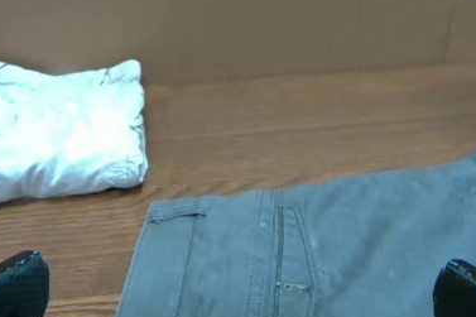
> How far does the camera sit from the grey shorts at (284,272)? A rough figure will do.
About 31 centimetres.
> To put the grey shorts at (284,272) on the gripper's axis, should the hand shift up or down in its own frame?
Down.
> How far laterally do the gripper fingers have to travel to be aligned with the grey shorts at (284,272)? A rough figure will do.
3 centimetres to the right.
